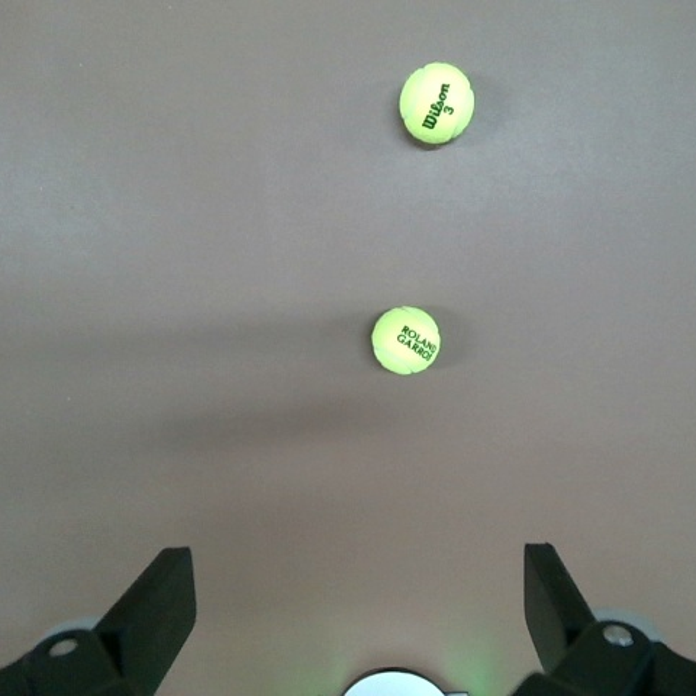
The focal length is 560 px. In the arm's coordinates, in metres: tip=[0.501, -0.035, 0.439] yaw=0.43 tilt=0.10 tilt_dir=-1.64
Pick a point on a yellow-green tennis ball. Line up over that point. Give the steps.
Yellow-green tennis ball: pixel (408, 340)
Spot straight below the gripper: (400, 330)
Offset right in the picture ≈ 0.008 m
Offset up in the picture ≈ -0.009 m
Picture right, in the arm's axes = (cos(yaw), sin(yaw)) = (cos(0.43), sin(0.43)) = (0.909, 0.417)
Picture up, in the arm's axes = (-sin(yaw), cos(yaw)) = (-0.417, 0.909)
Move = offset right * picture right + offset up * picture up = 0.008 * (0.909, 0.417) + (-0.009) * (-0.417, 0.909) = (0.011, -0.005) m
Target = tip + move = (0.501, -0.035) + (0.011, -0.005) = (0.512, -0.040) m
Length of the move = sqrt(0.011^2 + (-0.005)^2) = 0.012 m
Lined up already (within 0.02 m)? 0.012 < 0.02, so yes
